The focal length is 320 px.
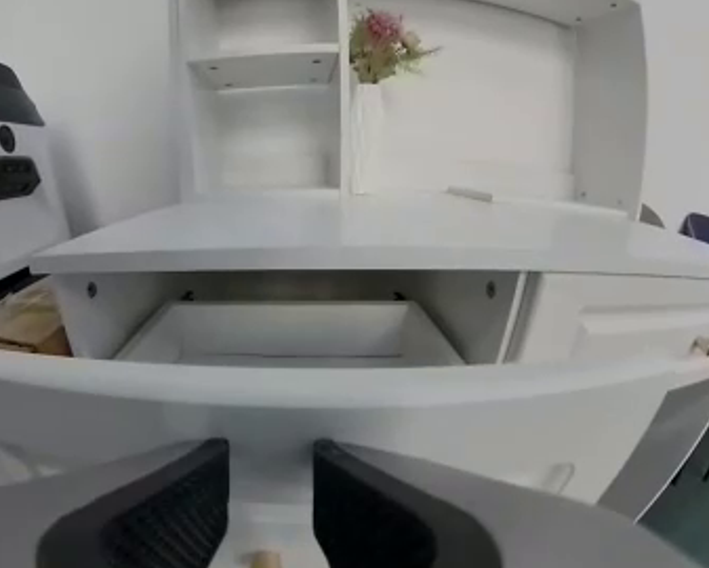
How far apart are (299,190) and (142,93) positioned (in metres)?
0.514

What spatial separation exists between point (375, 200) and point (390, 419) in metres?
0.429

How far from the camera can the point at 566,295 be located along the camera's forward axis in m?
0.246

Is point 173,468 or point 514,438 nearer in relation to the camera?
point 173,468

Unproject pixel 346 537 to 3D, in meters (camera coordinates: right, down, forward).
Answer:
(0.001, 0.076, 0.082)

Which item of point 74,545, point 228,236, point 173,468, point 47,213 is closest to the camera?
point 74,545

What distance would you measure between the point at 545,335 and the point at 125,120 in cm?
91.9

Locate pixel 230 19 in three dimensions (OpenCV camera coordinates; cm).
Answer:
(-25.2, -62.6, 58.1)

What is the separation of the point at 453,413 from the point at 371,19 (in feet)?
2.144

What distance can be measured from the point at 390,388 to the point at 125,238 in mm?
237

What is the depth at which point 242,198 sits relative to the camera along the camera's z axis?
500 millimetres

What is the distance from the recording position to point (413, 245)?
8.49 inches

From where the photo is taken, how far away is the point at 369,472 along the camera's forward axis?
0.084 meters

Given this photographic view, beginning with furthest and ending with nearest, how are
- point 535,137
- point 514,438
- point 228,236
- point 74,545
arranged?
point 535,137
point 228,236
point 514,438
point 74,545

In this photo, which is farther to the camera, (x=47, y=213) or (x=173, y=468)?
(x=47, y=213)

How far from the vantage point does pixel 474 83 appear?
744mm

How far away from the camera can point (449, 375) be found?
119mm

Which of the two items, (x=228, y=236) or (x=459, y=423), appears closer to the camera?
(x=459, y=423)

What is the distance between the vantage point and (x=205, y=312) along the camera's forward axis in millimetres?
348

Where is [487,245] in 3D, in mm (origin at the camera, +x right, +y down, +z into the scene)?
(96, -28, 232)

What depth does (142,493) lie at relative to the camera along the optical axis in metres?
0.055

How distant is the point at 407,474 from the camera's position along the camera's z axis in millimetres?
84

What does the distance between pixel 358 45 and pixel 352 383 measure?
639mm
